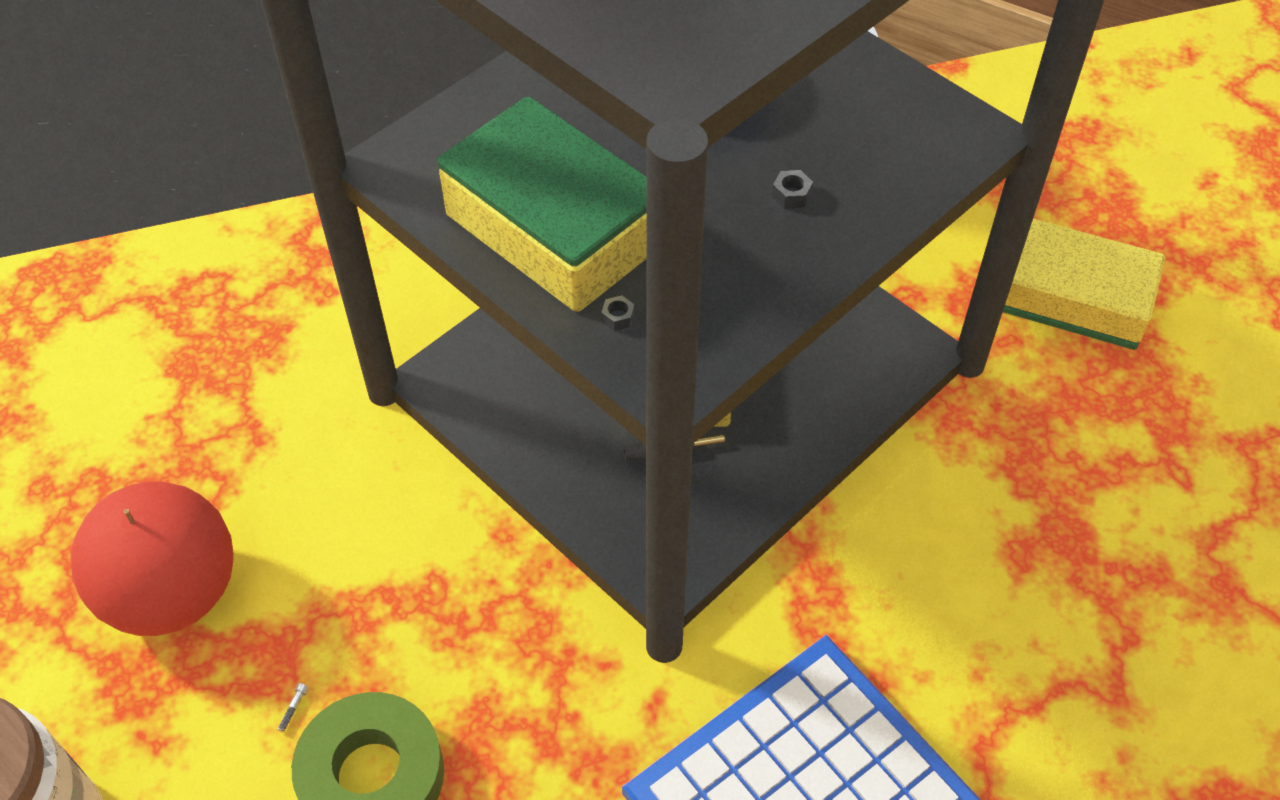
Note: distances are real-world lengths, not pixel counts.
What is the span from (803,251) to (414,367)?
10.75 inches

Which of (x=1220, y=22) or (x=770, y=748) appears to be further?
(x=1220, y=22)

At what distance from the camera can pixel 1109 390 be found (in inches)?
32.20

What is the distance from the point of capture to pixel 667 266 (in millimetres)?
470

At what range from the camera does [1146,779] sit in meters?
0.683

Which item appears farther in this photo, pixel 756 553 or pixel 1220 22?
pixel 1220 22

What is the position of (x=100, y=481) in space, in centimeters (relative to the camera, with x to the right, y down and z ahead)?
(-29.9, 4.5, 78.3)

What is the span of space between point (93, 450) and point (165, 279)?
0.417 feet

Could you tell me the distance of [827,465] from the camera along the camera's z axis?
77.2 centimetres

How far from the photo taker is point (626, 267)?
24.49 inches

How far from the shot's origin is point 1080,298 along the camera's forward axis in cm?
82.0

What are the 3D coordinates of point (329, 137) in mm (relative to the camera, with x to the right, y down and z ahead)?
(-142, -120, 645)

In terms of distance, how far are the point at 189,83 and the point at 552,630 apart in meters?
1.442

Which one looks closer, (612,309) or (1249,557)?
(612,309)

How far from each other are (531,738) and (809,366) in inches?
10.48

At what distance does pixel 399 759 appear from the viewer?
2.197ft

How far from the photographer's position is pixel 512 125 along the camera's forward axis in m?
0.632

